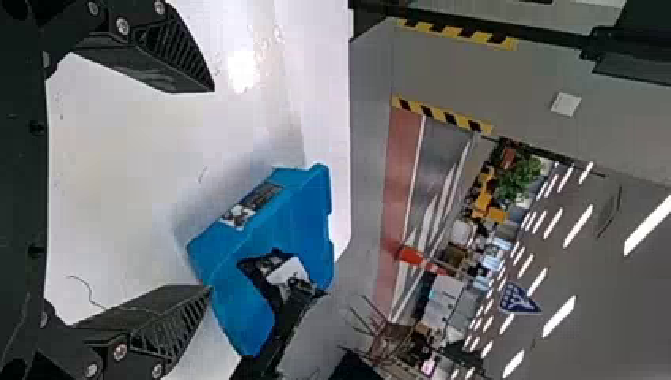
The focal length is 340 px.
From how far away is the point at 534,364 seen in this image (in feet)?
17.505

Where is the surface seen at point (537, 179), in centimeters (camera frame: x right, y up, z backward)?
(528.8, 23.8, -894.3)

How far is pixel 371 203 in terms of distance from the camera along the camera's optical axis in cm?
330.2

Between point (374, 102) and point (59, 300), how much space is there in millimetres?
2383

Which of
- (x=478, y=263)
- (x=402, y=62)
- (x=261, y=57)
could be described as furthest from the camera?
(x=478, y=263)

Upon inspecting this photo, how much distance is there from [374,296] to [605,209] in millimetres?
3904

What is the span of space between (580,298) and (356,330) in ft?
10.571

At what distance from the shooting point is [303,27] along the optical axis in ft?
1.488

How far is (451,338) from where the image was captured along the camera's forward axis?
23.587ft

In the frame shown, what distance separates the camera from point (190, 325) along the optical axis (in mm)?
154

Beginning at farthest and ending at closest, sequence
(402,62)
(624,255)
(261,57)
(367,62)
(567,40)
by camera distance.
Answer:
(624,255)
(402,62)
(367,62)
(567,40)
(261,57)

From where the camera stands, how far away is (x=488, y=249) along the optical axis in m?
8.441

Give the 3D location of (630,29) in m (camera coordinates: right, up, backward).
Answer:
(1.024, 0.555, -1.181)

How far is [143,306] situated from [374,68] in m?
2.368

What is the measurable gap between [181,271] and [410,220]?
461.7cm

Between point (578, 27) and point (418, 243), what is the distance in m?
4.427

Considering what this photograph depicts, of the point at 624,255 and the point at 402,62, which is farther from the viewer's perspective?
the point at 624,255

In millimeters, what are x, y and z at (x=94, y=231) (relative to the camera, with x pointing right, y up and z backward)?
(-226, -40, -317)

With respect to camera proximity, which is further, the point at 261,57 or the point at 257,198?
the point at 257,198

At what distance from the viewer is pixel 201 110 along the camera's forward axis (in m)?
0.369

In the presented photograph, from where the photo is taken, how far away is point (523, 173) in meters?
9.033

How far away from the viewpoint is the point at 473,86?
231.0cm
